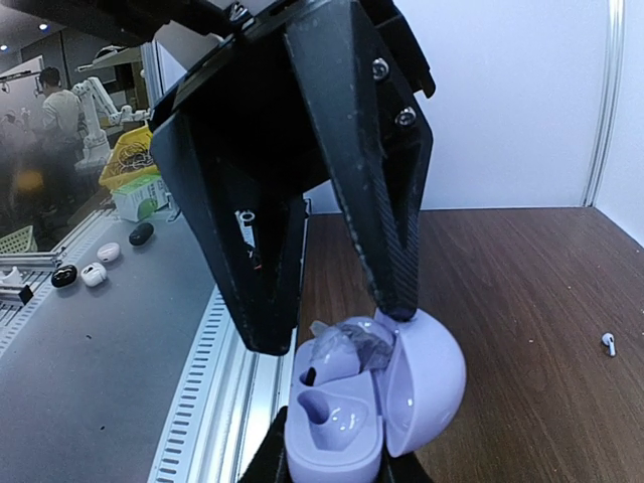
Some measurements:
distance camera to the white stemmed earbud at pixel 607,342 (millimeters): 324
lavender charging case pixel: 429,378
